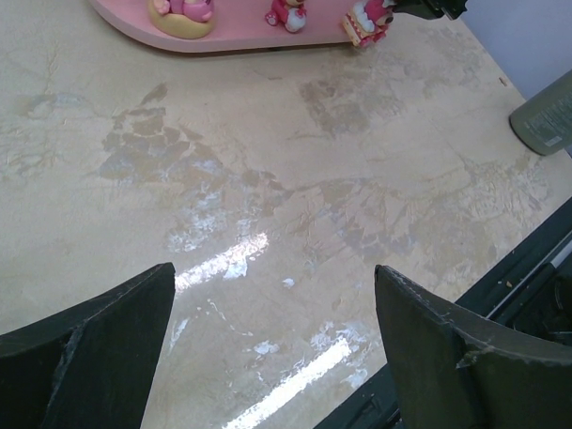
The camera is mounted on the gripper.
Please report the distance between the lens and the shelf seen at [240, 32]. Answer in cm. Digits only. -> 38.6
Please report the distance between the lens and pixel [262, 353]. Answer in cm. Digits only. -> 29.6
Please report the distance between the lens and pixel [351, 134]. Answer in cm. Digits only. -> 42.1
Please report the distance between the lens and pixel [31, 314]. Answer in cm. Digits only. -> 25.6
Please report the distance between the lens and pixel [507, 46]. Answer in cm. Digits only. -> 61.2
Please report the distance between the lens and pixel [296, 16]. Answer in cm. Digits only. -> 38.9
